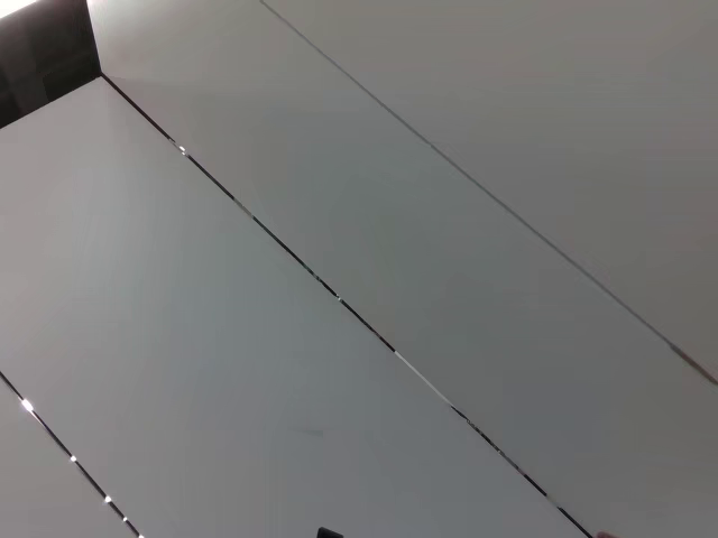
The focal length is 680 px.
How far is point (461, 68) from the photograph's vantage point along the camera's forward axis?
1.849 ft

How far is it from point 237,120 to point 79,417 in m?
0.429

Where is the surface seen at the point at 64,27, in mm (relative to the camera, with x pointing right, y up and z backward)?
(-651, 525, -1479)

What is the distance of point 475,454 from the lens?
2.983 feet

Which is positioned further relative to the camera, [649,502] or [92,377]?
[92,377]

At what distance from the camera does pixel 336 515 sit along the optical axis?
33.29 inches

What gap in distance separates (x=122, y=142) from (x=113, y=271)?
9.01 inches

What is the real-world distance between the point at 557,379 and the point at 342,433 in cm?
30.6

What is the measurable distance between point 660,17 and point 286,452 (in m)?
0.660

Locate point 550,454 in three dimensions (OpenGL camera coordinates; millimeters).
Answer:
(222, -222, -824)

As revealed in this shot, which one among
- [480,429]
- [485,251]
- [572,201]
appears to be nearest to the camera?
[572,201]

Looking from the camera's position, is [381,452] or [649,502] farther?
[381,452]

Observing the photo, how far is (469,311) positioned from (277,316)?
312 millimetres

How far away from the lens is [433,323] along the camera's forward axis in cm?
83.9

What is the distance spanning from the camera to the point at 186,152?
42.20 inches

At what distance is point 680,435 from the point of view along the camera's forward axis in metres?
0.638

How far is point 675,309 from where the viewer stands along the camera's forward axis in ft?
1.819

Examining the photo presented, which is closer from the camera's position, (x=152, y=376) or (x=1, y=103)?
(x=152, y=376)

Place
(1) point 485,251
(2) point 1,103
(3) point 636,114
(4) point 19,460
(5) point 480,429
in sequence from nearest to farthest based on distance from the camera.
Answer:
(3) point 636,114 < (1) point 485,251 < (4) point 19,460 < (5) point 480,429 < (2) point 1,103

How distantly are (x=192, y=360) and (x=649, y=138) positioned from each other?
2.126 ft

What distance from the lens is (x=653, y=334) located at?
59.0 cm

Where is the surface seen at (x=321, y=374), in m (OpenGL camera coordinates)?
(-0.062, -0.143, -0.931)

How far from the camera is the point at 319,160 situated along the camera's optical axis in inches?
31.94
